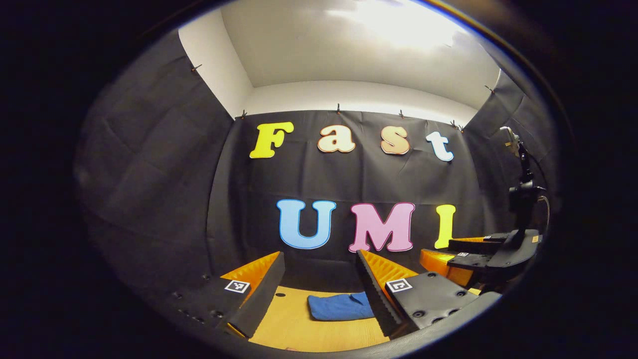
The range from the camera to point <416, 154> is 34.3 inches.
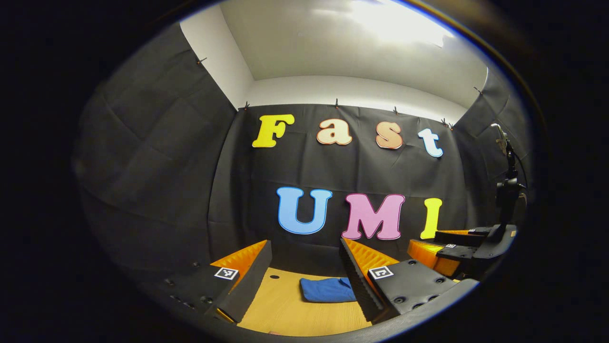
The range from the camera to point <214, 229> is 33.1 inches.
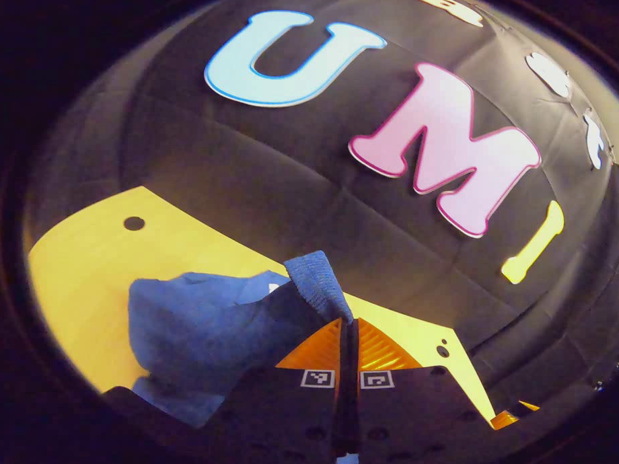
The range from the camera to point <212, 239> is 19.2 inches.
